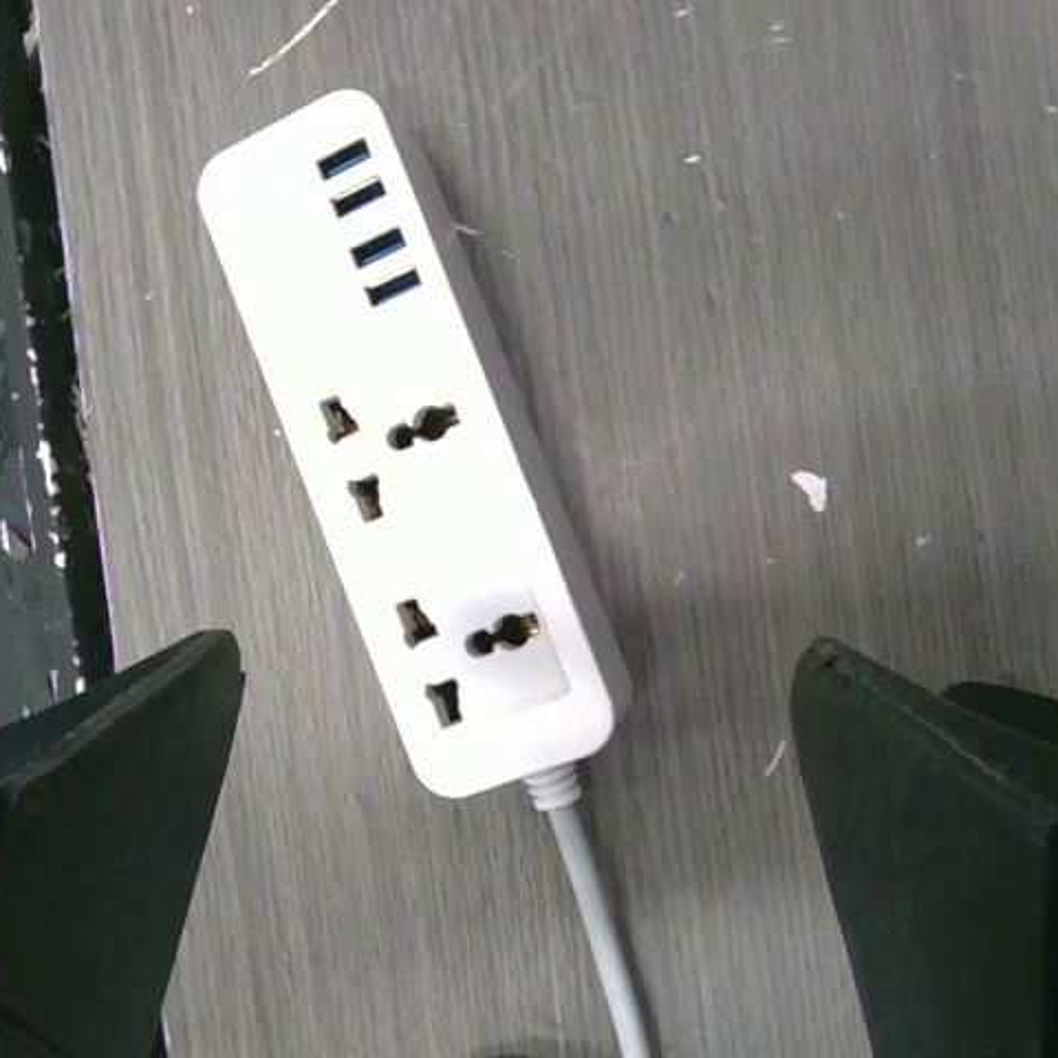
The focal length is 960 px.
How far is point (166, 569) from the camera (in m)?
0.26
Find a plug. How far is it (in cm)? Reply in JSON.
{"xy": [463, 571], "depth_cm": 21.0}
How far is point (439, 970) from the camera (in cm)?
24.9
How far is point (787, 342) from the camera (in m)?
0.22
